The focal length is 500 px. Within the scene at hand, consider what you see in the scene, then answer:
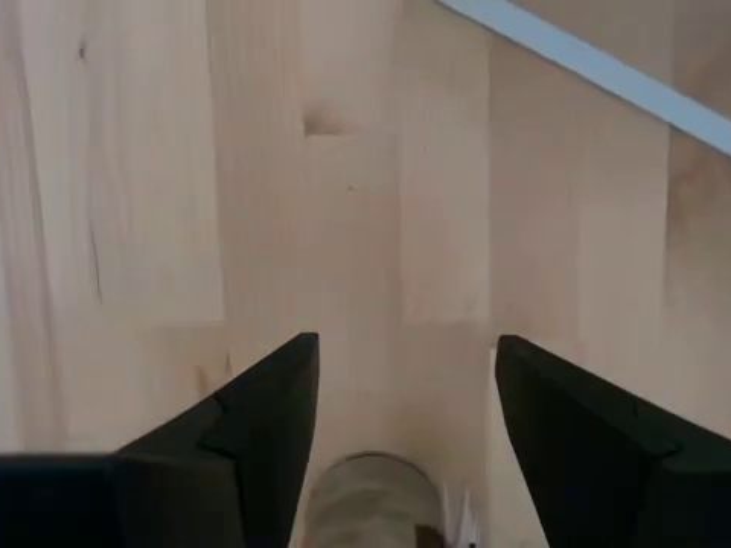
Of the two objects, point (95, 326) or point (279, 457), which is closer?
point (279, 457)

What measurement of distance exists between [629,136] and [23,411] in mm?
356

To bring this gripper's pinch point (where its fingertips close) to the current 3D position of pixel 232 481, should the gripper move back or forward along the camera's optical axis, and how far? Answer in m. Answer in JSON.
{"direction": "back", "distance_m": 0.052}

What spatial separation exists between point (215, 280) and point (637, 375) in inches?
9.14

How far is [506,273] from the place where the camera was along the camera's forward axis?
259 millimetres

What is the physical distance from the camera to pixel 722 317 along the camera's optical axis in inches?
10.27

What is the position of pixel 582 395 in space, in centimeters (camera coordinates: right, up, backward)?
(3.3, -1.8, -7.5)

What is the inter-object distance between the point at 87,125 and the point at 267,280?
121 mm

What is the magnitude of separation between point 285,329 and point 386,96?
0.430 feet

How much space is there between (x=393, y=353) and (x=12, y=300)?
20.6 cm

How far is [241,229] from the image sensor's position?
0.258 m

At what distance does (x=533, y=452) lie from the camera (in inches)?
3.47

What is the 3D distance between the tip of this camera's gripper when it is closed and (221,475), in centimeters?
6.1

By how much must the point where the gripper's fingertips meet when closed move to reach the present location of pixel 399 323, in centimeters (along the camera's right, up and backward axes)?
(0.7, -0.8, -15.4)

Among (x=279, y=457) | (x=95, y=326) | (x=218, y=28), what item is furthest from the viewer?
(x=95, y=326)

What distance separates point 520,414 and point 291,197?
0.615ft

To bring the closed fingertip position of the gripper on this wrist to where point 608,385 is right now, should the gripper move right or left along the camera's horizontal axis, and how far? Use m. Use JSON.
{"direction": "right", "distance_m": 0.028}

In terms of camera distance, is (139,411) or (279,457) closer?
(279,457)

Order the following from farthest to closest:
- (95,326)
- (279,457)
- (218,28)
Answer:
(95,326) > (218,28) > (279,457)

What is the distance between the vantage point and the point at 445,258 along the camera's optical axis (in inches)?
10.17

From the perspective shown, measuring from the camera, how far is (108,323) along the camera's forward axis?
0.265 m

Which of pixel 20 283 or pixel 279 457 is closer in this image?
pixel 279 457

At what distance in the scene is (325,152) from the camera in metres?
0.252

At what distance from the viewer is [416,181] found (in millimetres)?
253

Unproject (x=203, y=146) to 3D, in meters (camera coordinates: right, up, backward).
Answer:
(-0.083, 0.065, -0.252)

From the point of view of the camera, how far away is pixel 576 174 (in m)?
0.252

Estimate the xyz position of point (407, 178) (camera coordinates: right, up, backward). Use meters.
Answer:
(0.021, 0.049, -0.253)
